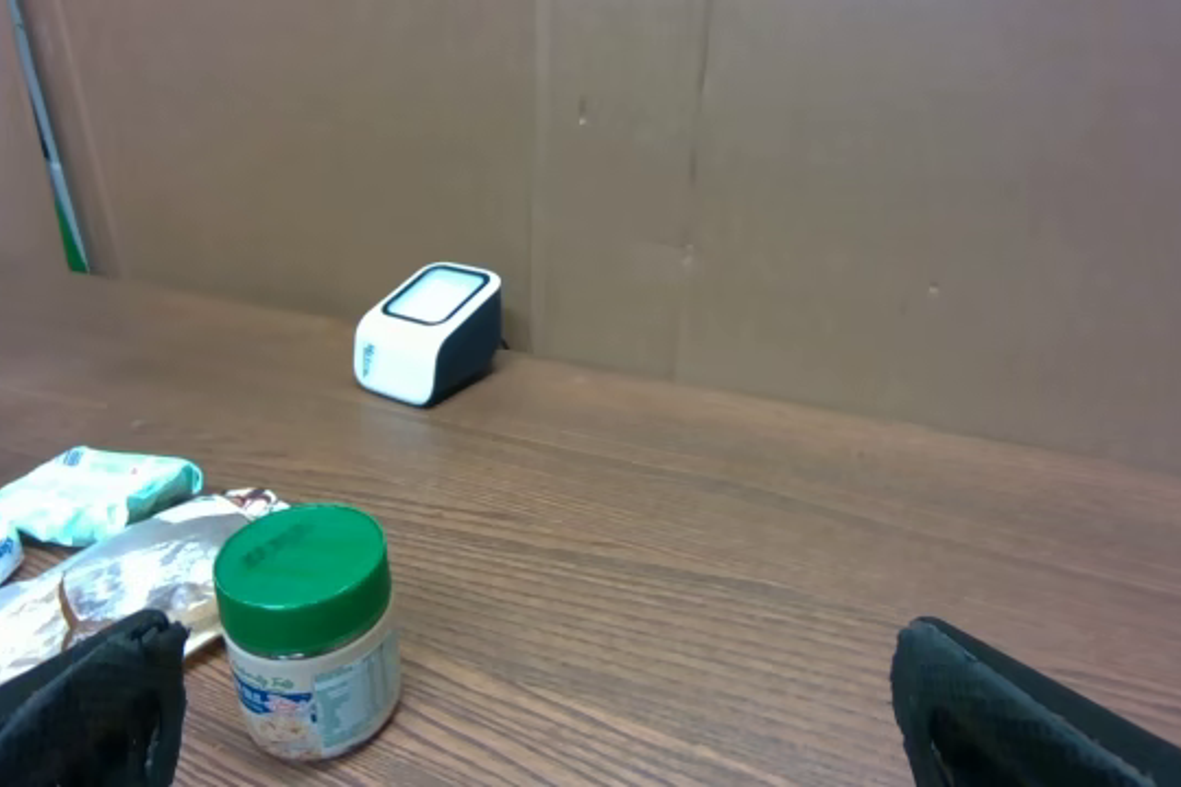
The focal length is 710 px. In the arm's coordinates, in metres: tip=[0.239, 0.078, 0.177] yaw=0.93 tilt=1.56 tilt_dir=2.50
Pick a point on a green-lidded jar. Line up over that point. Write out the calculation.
Green-lidded jar: at (305, 637)
Where the gripper would land: below the picture
Offset right in the picture ≈ -0.088 m
Offset up in the picture ≈ 0.123 m
Picture right, in the arm's axes = (cos(yaw), sin(yaw)) = (cos(0.93), sin(0.93)) = (0.598, 0.802)
Picture up, in the arm's axes = (-sin(yaw), cos(yaw)) = (-0.802, 0.598)
Move = offset right * picture right + offset up * picture up = -0.088 * (0.598, 0.802) + 0.123 * (-0.802, 0.598) = (-0.151, 0.003) m
Target = tip + move = (0.239, 0.078) + (-0.151, 0.003) = (0.088, 0.081) m
Length of the move = sqrt((-0.151)^2 + 0.003^2) = 0.151 m
Lined up to begin with (within 0.02 m)? 0.151 >= 0.02, so no
